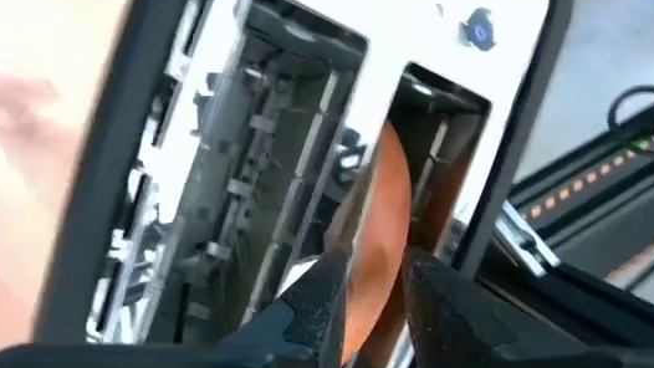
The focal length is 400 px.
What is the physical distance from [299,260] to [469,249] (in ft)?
0.193

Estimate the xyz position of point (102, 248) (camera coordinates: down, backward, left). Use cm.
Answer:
(1.7, -10.4, 5.8)

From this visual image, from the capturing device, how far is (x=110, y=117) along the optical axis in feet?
0.337

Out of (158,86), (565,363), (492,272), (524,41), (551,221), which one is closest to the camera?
(565,363)

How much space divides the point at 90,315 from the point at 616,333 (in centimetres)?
21.6

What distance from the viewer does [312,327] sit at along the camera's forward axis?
0.063 meters

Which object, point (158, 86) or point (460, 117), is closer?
point (158, 86)

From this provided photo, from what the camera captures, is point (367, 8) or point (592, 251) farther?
point (592, 251)

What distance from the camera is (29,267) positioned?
26.3 centimetres

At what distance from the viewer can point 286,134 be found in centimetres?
11.7

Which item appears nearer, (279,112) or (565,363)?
(565,363)

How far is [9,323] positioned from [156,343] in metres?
0.226

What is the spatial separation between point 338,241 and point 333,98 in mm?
42

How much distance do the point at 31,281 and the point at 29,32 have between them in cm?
15.6

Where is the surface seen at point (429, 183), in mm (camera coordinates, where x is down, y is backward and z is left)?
(0, -138, -35)

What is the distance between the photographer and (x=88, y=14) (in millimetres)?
248

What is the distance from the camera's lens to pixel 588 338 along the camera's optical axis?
7.54 inches

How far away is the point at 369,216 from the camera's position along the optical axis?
0.119 metres

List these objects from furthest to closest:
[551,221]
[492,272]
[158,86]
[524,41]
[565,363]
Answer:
[551,221] > [492,272] > [524,41] > [158,86] > [565,363]

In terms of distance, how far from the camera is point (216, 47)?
0.338ft

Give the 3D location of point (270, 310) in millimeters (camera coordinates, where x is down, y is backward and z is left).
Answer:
(22, -70, 10)

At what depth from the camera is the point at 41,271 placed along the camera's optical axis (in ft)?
0.871
